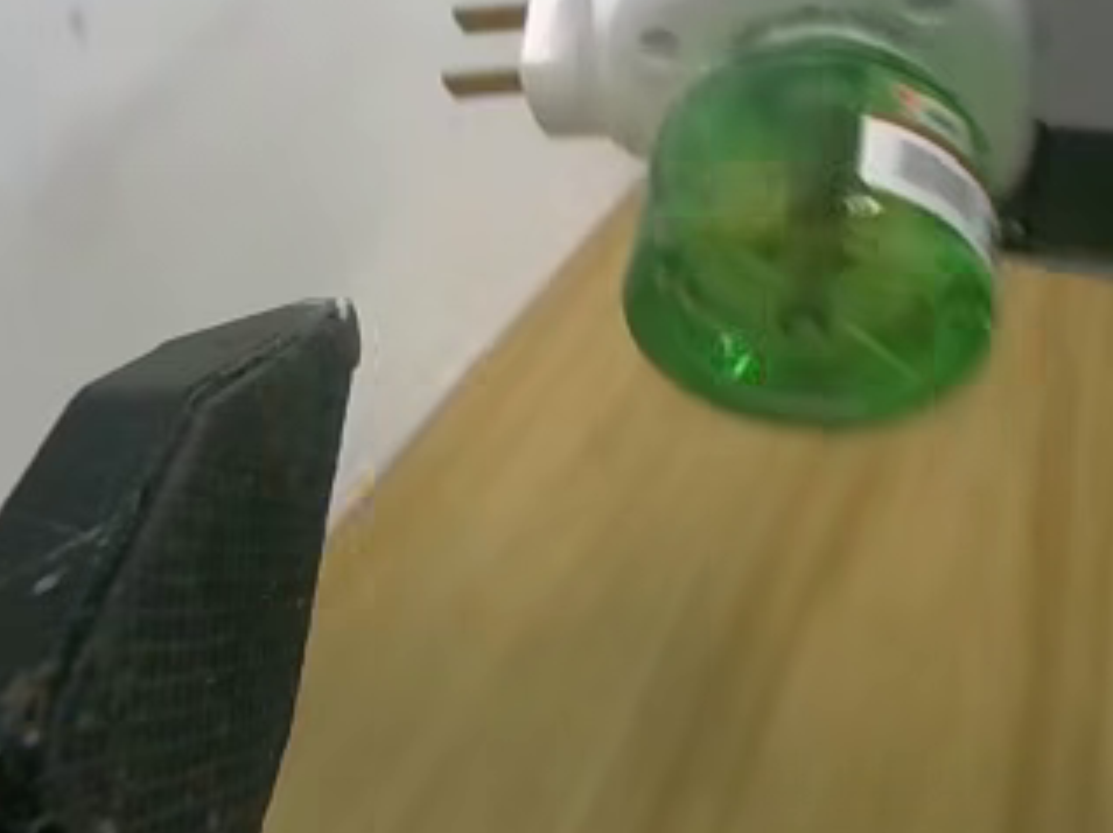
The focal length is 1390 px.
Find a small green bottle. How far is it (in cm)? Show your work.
Position in the image: (817, 253)
Opposite edges: (650, 202), (993, 254)
Apparent span = √((993 - 650)² + (254 - 202)²) = 347 px
Actual span ≈ 3.6 cm
Depth = focal length · actual span / apparent span = 1390 · 3.6 / 347 = 14.4 cm
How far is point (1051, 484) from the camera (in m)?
0.439
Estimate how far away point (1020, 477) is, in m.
0.441
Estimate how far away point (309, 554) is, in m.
0.090
